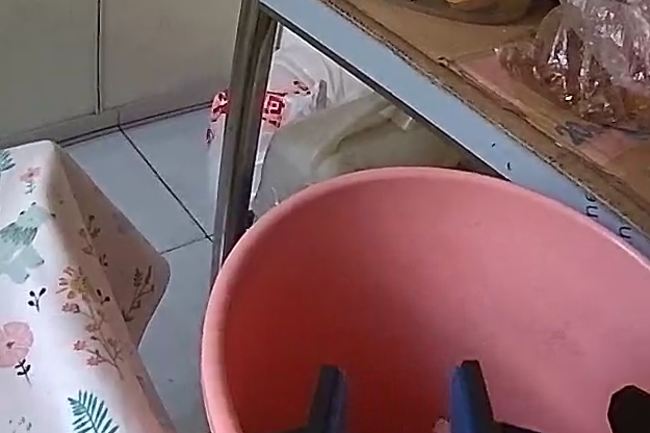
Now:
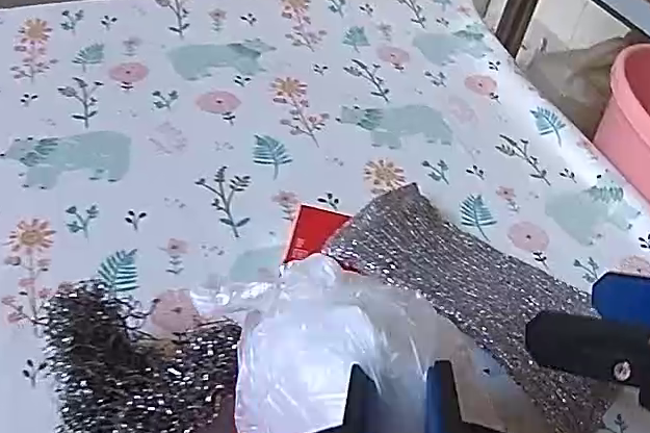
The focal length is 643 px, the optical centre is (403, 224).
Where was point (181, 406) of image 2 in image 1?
out of view
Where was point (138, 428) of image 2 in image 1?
out of view
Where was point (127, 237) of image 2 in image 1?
out of view
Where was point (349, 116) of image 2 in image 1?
out of view
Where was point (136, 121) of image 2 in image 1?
out of view
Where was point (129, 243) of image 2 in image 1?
out of view
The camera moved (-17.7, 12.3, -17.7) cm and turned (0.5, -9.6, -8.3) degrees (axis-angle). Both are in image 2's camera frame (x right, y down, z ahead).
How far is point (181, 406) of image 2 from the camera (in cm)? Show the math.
In image 1: out of view, so can't triangulate
Depth by eye ≈ 17.0 cm
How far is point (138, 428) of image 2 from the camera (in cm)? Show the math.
In image 1: out of view, so can't triangulate
Depth by eye ≈ 16.2 cm
